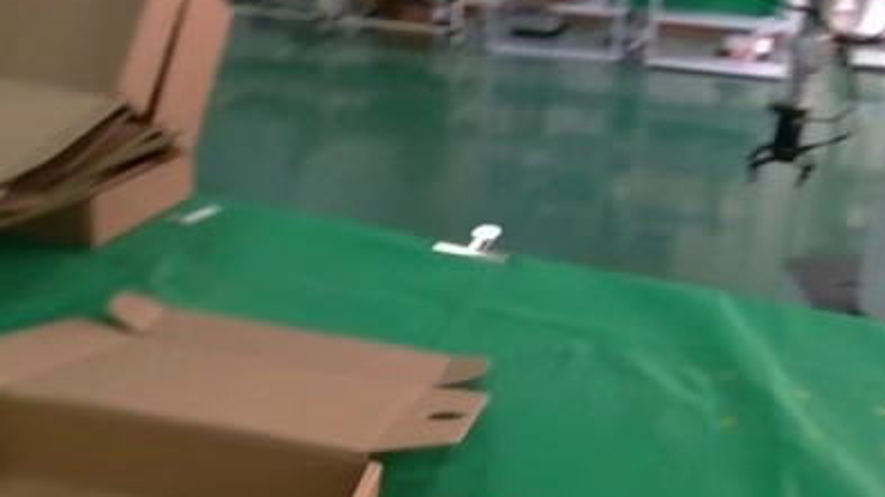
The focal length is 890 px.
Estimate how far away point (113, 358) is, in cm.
60.8
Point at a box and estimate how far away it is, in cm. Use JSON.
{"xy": [158, 444], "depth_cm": 49.4}
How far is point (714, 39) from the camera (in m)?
5.465
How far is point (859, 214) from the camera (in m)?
3.310
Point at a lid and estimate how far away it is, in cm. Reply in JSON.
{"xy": [269, 381], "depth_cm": 60.6}
